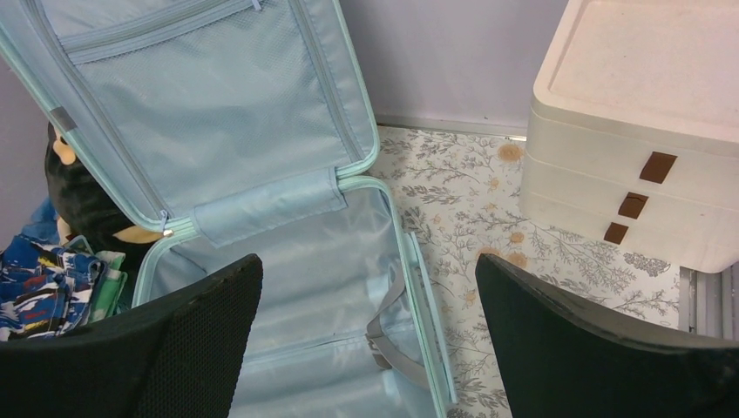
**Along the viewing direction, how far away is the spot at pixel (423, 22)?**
0.580 m.

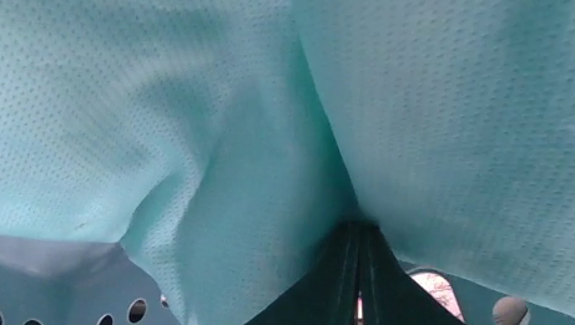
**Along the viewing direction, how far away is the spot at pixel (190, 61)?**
0.122 m.

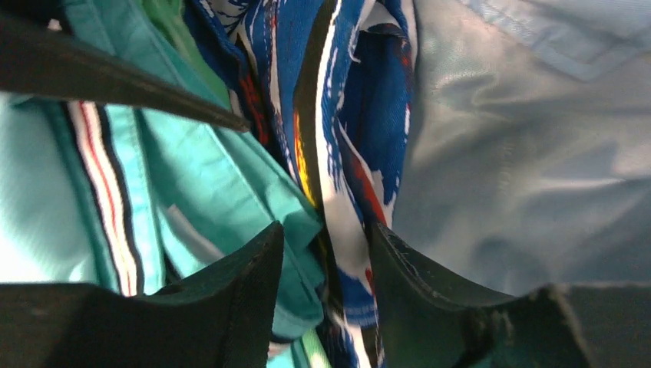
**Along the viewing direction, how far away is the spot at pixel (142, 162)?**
0.126 m.

